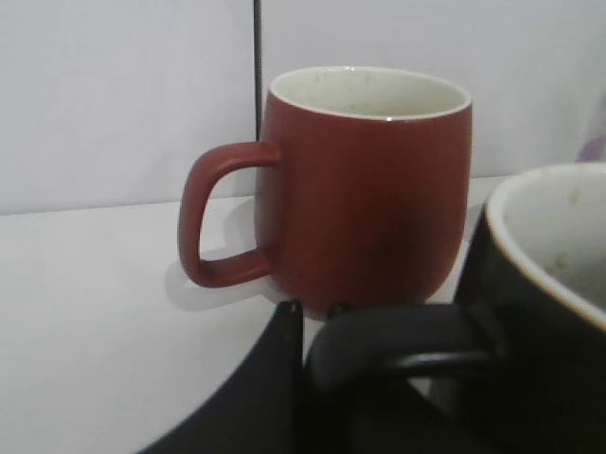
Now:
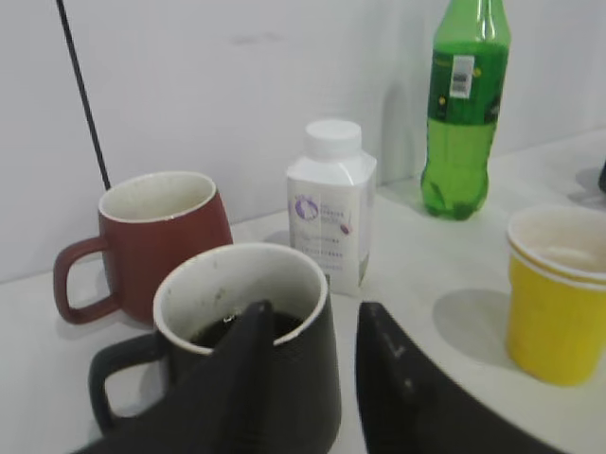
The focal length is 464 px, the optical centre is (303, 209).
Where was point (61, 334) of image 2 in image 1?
[172, 298]
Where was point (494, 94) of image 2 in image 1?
out of view
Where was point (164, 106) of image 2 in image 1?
out of view
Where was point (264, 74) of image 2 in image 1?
out of view
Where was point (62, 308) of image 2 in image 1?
[188, 255]
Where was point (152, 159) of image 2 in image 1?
[324, 61]
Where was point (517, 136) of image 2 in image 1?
out of view
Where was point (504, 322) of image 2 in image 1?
out of view
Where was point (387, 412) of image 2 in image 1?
on the gripper
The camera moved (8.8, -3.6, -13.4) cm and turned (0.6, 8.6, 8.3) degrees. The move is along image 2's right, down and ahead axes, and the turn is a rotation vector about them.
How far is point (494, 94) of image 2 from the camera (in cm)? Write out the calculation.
Match in image 1: out of view, so can't triangulate
Depth ≈ 38.2 cm
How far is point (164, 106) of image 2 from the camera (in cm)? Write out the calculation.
Match in image 1: out of view, so can't triangulate
Depth ≈ 38.3 cm
